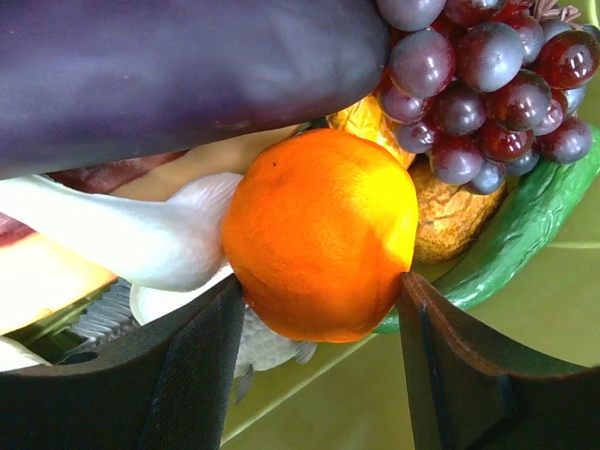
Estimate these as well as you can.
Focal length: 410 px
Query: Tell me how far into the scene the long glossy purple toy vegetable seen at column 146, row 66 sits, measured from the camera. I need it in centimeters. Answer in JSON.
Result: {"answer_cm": 10.4}
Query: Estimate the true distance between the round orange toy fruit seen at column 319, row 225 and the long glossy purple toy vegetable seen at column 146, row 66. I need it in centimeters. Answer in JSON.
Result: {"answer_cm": 5.9}
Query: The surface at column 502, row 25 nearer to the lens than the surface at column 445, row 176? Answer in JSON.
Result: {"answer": true}
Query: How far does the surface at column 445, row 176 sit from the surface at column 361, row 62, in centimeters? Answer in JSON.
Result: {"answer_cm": 6.3}
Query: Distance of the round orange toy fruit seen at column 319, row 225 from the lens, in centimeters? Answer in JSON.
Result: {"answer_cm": 11.6}
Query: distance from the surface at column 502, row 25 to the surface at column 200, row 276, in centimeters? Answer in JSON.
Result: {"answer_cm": 12.2}
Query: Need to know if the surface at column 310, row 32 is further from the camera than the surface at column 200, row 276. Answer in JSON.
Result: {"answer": false}
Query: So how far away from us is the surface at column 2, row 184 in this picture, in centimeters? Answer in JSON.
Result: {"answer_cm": 11.8}
